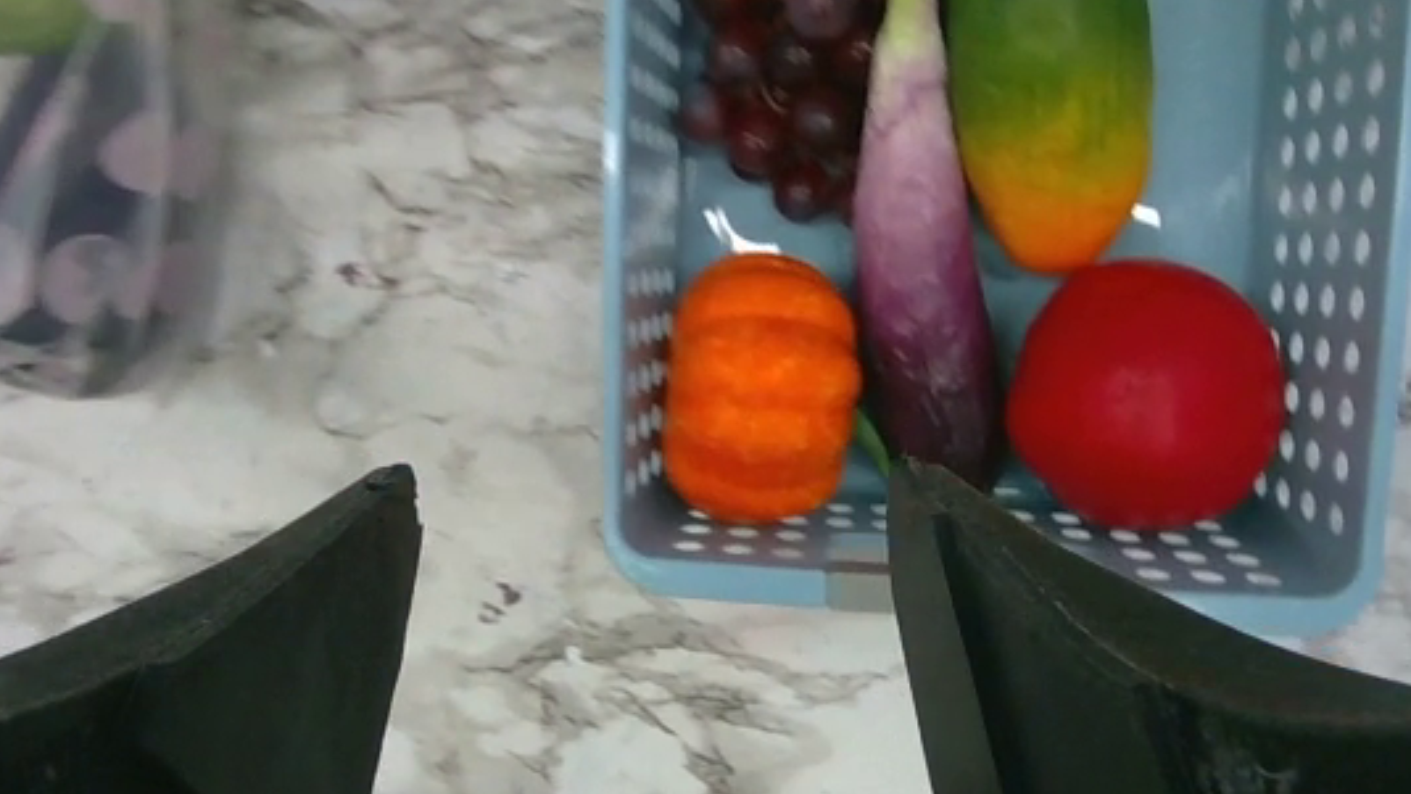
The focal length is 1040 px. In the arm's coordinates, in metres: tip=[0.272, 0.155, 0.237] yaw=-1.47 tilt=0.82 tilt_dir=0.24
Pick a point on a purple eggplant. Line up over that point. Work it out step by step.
Purple eggplant: pixel (932, 352)
Where the gripper would land: (754, 400)
Offset right in the image: about 0.051 m
Offset up in the image: about 0.012 m
Image right, in the arm's axes = (cos(yaw), sin(yaw)) = (cos(-1.47), sin(-1.47)) = (0.101, -0.995)
Image up, in the arm's axes = (-sin(yaw), cos(yaw)) = (0.995, 0.101)
Move = offset right * image right + offset up * image up = 0.051 * (0.101, -0.995) + 0.012 * (0.995, 0.101) = (0.017, -0.050) m
New position = tip + move = (0.272, 0.155) + (0.017, -0.050) = (0.289, 0.105) m
Distance to move = sqrt(0.017^2 + (-0.050)^2) = 0.053 m
Lined up to begin with (within 0.02 m)? 0.053 >= 0.02, so no
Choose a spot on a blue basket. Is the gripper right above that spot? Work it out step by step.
Blue basket: pixel (1296, 35)
Where the gripper would land: (754, 400)
Offset right in the image: about 0.164 m
Offset up in the image: about 0.107 m
Image right, in the arm's axes = (cos(yaw), sin(yaw)) = (cos(-1.47), sin(-1.47)) = (0.101, -0.995)
Image up, in the arm's axes = (-sin(yaw), cos(yaw)) = (0.995, 0.101)
Move = offset right * image right + offset up * image up = 0.164 * (0.101, -0.995) + 0.107 * (0.995, 0.101) = (0.123, -0.152) m
New position = tip + move = (0.272, 0.155) + (0.123, -0.152) = (0.395, 0.003) m
Distance to move = sqrt(0.123^2 + (-0.152)^2) = 0.196 m
Lined up (within 0.02 m)? 0.196 >= 0.02, so no
